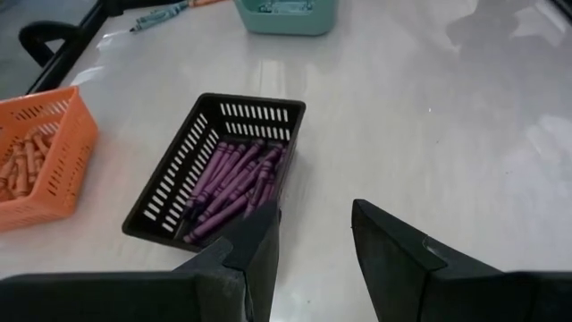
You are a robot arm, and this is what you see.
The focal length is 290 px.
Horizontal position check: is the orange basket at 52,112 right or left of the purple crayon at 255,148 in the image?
left

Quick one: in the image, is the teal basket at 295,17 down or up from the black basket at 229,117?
up

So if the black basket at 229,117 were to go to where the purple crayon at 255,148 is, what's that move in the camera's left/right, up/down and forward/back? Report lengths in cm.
right: 2.9 cm; down: 3.4 cm; back: 0.4 cm

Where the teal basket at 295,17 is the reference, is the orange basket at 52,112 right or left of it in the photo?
left

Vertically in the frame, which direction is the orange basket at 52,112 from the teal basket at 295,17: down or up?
down

